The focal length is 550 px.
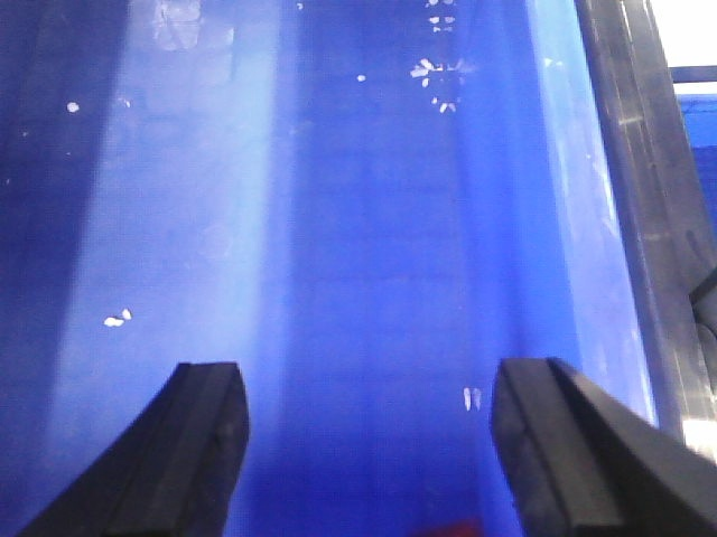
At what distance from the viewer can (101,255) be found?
356 millimetres

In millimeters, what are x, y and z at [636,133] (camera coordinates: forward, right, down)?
(374, 188, -78)

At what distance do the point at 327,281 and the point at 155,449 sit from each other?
0.259 m

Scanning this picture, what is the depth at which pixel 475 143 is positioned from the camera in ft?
1.257

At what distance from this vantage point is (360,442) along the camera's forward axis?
307 millimetres

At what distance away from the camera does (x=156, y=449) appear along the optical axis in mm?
87

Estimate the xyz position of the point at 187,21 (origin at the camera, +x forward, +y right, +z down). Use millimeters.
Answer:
(436, -132, -178)

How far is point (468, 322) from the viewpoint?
33.2 centimetres

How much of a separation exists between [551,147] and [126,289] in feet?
0.884

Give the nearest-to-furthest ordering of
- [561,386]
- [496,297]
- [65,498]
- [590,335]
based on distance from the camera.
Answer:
1. [65,498]
2. [561,386]
3. [590,335]
4. [496,297]

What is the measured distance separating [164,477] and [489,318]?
0.274m

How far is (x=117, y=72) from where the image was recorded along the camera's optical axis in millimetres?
416

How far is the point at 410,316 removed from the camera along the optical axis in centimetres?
33.5

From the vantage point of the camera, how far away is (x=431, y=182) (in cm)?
37.2

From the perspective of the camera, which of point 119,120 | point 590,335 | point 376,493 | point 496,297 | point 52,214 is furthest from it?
point 119,120

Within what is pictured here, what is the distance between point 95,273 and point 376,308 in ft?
0.585

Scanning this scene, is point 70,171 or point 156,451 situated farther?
point 70,171

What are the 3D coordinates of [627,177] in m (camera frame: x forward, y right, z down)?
(0.355, 0.173, -0.046)

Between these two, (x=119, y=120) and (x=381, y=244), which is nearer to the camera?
(x=381, y=244)

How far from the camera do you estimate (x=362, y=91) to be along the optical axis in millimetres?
405

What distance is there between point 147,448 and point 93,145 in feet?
1.161

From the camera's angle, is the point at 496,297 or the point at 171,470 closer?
the point at 171,470
